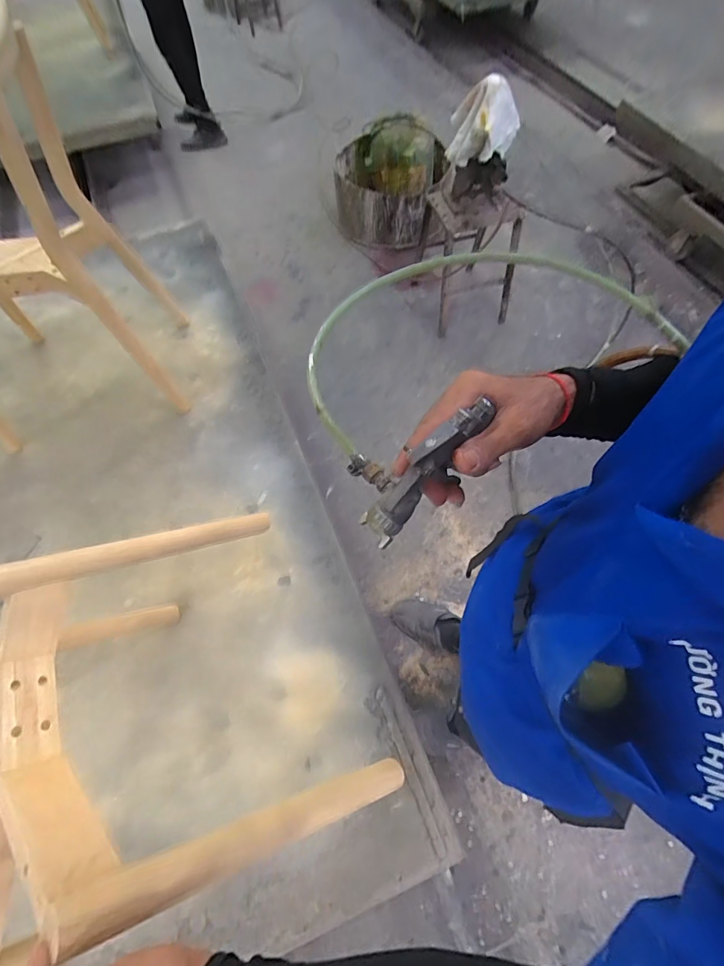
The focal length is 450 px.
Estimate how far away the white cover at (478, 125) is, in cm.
119.3
